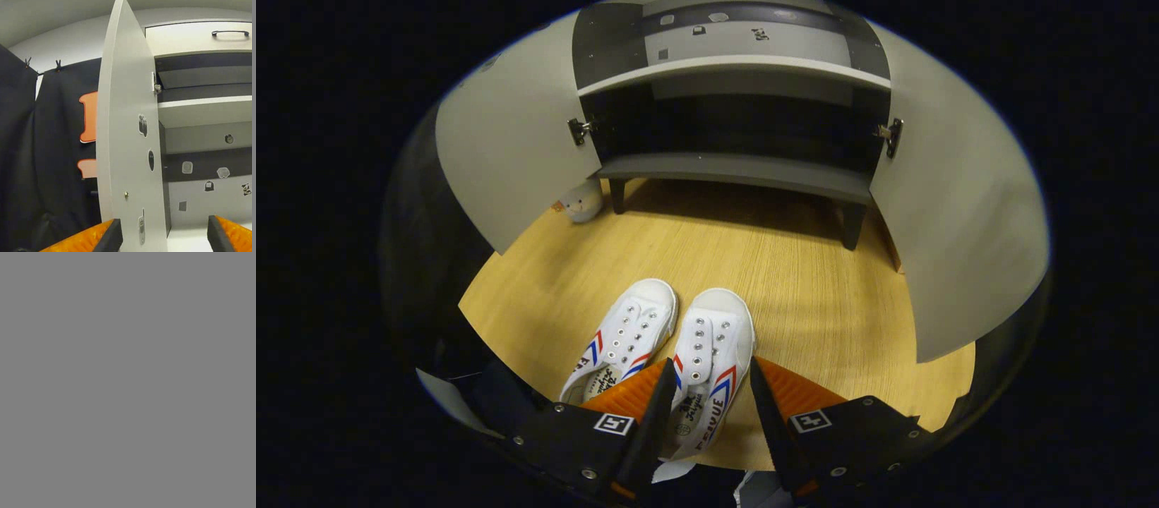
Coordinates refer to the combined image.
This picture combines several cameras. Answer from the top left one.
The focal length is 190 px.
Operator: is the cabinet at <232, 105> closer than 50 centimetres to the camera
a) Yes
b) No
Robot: a
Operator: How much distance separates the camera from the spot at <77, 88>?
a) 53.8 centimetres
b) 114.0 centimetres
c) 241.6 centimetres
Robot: b
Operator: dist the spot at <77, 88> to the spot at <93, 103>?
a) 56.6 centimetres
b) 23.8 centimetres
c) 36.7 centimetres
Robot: b
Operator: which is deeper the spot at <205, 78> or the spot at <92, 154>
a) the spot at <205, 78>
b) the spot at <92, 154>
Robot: b
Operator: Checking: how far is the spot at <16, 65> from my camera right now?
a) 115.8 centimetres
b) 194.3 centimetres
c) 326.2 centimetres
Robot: a
